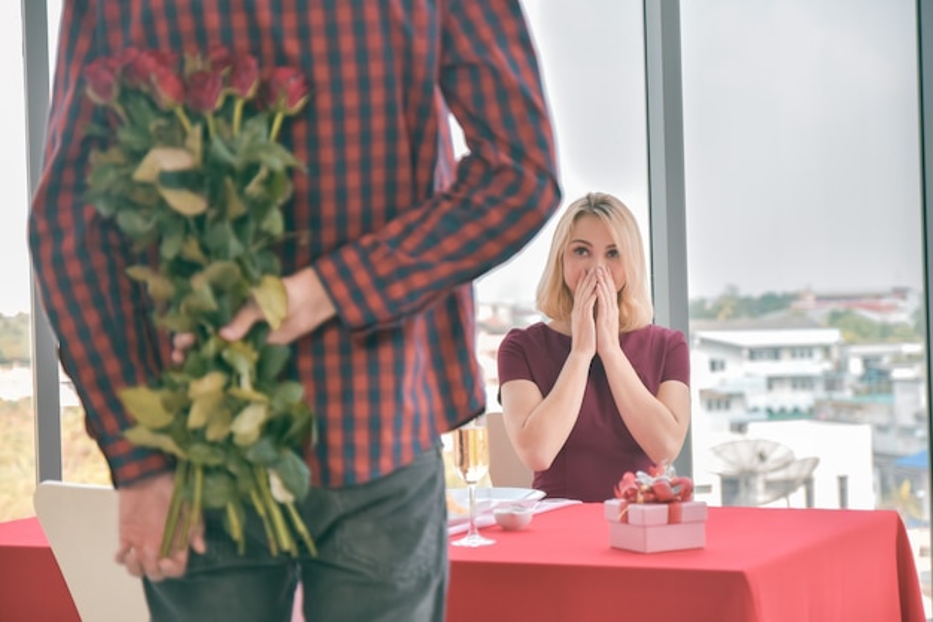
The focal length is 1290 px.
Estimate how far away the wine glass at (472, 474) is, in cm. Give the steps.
Endpoints: (471, 421), (478, 547)
Actual size ≈ 22.5 cm
Apparent size = √((478 − 471)² + (547 − 421)²) = 126 px
Distance = focal length × actual size / apparent size = 1290 × 22.5 / 126 = 230.4 cm
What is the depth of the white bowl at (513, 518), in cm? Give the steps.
Endpoints: (493, 514), (533, 514)
Actual size ≈ 7.5 cm
Apparent size = 533 − 493 = 40 px
Distance = focal length × actual size / apparent size = 1290 × 7.5 / 40 = 241.9 cm
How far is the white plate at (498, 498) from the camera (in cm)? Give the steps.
Endpoints: (446, 499), (544, 496)
Actual size ≈ 20.6 cm
Apparent size = √((544 − 446)² + (499 − 496)²) = 98 px
Distance = focal length × actual size / apparent size = 1290 × 20.6 / 98 = 271.2 cm
